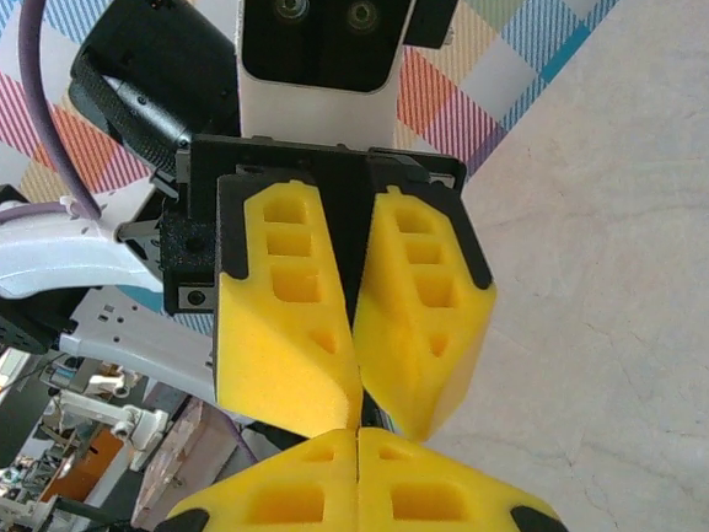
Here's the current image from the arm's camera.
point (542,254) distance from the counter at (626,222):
3 inches
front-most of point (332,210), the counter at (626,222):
point (332,210)
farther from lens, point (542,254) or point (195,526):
point (542,254)
